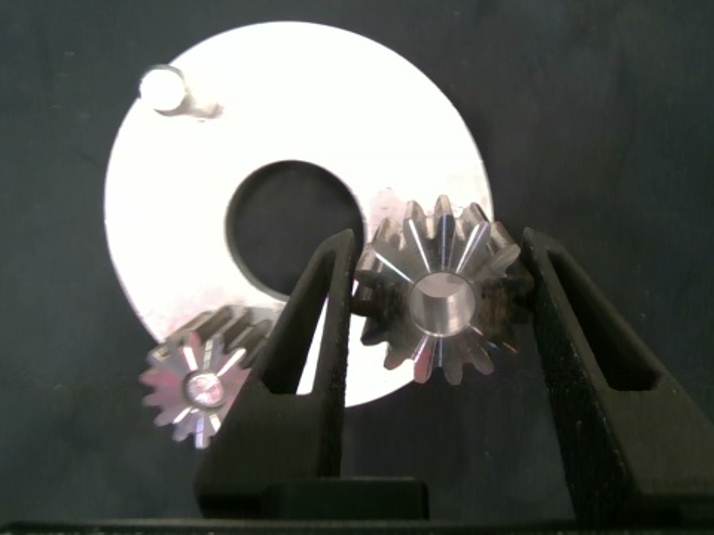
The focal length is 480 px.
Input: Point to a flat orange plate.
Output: No flat orange plate in this image.
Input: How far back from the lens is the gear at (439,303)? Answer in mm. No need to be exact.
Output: Approx. 104 mm.
